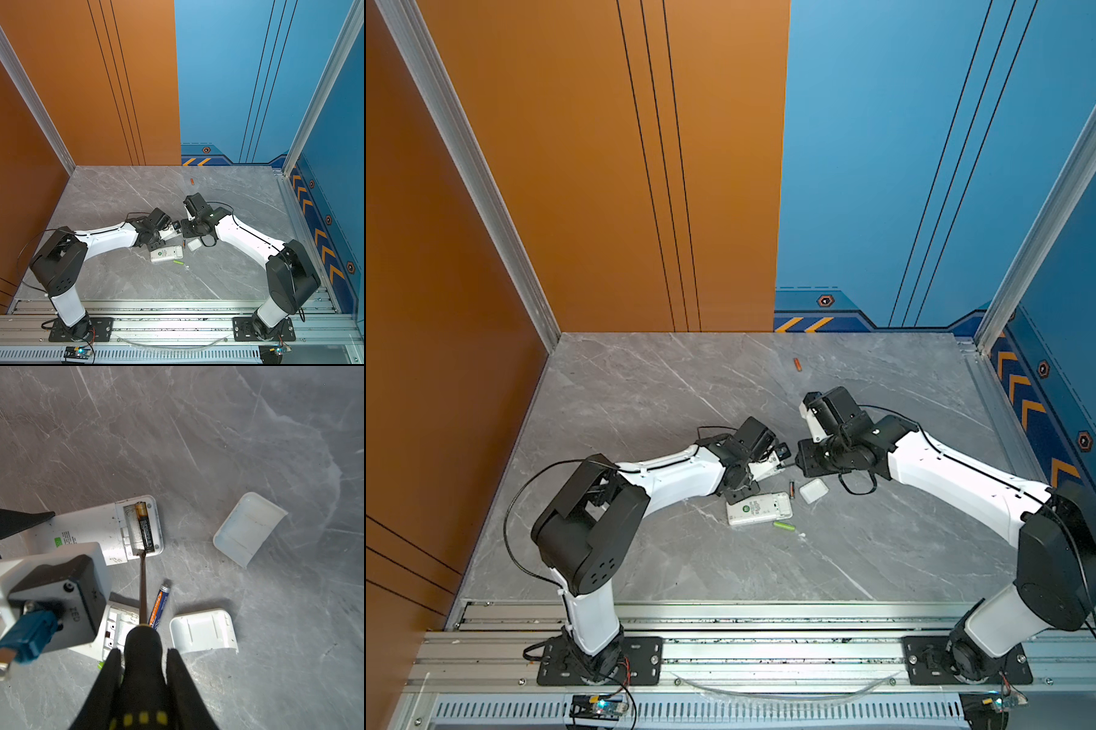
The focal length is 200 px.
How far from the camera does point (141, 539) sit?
0.192 m

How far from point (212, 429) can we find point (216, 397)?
0.030 meters

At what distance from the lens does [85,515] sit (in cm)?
17.9

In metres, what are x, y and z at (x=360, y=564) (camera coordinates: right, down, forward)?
(0.138, 0.012, 0.193)

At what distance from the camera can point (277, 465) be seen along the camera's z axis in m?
0.198

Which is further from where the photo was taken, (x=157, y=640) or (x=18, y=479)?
(x=18, y=479)

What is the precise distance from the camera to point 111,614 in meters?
0.193

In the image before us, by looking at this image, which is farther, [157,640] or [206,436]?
[206,436]

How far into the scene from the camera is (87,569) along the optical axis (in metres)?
0.086

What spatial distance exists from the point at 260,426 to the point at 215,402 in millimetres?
48

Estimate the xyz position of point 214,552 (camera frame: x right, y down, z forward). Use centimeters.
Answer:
(2.8, 0.3, 20.2)

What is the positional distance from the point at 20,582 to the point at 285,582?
0.196 m

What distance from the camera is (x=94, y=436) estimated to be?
212 millimetres

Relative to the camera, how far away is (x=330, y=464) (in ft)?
0.641

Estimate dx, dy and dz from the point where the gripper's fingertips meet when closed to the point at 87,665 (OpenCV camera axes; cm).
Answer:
(-8.4, 7.2, 11.7)

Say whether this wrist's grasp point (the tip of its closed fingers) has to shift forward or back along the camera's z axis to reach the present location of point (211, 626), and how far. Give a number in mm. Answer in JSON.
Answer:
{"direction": "forward", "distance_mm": 104}

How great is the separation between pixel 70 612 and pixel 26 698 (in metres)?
0.243

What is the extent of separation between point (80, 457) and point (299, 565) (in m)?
0.240

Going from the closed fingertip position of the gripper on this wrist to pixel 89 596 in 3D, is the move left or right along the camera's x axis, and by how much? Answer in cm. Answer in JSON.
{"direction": "left", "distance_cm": 2.0}

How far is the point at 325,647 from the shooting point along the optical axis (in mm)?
194

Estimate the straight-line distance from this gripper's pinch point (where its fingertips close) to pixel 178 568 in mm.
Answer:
115

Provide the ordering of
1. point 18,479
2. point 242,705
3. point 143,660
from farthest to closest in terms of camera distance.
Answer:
point 18,479 > point 242,705 > point 143,660

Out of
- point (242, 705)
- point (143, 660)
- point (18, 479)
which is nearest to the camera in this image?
point (143, 660)

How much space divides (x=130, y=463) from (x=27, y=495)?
0.136 metres

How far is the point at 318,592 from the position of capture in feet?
0.640

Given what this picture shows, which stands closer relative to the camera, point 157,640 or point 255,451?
point 157,640

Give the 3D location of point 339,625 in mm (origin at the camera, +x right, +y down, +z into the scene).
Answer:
(123, 58, 194)
